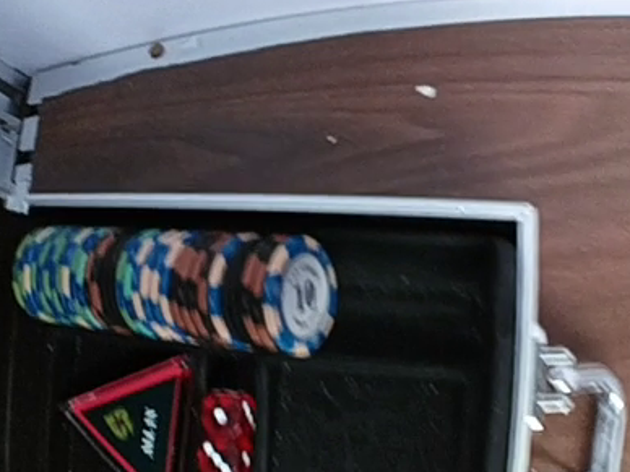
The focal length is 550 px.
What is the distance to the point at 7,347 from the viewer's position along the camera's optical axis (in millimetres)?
198

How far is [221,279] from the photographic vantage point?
6.75 inches

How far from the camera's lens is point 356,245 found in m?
0.186

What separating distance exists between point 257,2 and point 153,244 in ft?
0.426

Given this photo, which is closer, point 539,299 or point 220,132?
point 539,299

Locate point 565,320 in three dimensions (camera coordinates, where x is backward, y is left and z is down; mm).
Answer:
(-183, -91, 31)

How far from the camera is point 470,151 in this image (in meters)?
0.206

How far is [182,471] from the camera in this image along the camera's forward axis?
191 millimetres

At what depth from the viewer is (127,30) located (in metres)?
0.263

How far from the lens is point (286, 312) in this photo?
17.0 cm

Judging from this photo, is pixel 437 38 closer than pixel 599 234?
No

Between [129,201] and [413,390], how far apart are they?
12.3 centimetres

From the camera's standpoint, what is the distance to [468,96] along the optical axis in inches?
8.28

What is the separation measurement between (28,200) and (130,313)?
76 mm

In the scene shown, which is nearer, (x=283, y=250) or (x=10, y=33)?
(x=283, y=250)

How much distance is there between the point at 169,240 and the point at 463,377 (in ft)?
0.361

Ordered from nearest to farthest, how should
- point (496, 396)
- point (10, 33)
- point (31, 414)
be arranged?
point (496, 396) → point (31, 414) → point (10, 33)

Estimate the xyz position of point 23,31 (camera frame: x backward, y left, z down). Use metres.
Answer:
(-0.257, 0.161, -0.111)

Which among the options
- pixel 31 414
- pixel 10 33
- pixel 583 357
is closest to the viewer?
pixel 583 357

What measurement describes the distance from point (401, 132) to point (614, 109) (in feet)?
0.292

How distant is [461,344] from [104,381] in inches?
5.63

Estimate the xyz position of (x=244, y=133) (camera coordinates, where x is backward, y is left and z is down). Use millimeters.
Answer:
(-232, 31, -44)

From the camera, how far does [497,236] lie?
16.6 cm
